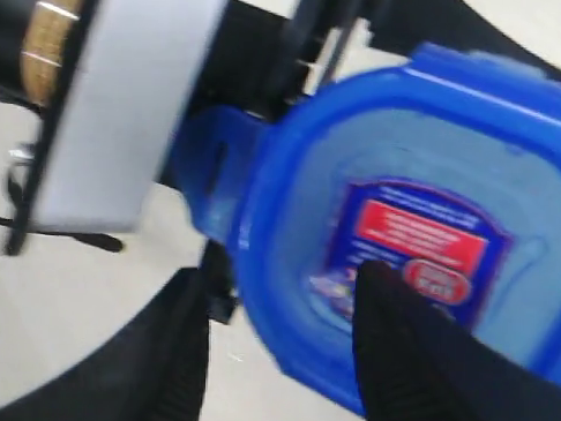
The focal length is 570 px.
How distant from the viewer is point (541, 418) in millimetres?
64

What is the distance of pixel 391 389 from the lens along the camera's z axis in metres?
0.093

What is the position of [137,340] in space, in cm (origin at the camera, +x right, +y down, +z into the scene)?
(-2.1, 1.9, 8.5)

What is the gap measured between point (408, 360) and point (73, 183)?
0.083m

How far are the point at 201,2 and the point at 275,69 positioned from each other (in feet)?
0.160

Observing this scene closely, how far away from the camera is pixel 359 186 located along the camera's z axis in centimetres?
13.0

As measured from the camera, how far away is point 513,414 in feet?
0.213

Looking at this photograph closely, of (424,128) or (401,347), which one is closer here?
(401,347)

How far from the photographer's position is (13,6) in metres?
0.168

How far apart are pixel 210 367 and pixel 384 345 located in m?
0.244

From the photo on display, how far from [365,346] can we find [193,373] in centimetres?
3.2

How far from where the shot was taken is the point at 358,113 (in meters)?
0.127

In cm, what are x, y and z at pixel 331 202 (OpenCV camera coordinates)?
(1.2, -0.2, 13.2)

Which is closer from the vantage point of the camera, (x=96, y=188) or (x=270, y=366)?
(x=96, y=188)

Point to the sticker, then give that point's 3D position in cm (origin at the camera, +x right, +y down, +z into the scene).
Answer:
(418, 237), at (3.0, 0.6, 12.7)

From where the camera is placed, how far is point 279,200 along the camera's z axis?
0.133 meters

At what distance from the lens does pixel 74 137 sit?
123 mm

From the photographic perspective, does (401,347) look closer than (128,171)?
Yes
